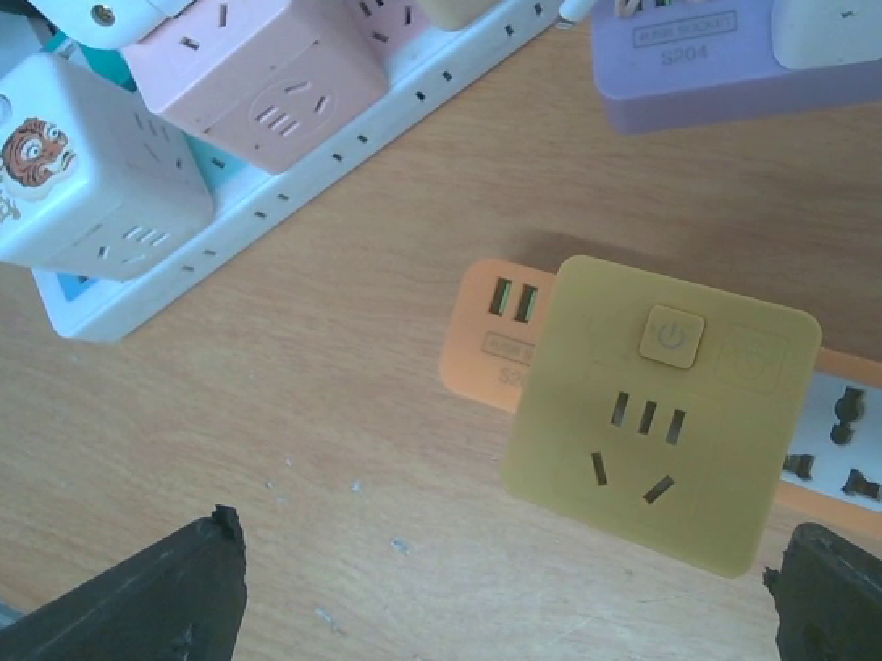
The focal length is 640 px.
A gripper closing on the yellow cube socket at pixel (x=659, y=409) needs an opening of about 2 inches.
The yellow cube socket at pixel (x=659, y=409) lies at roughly 5 inches from the camera.
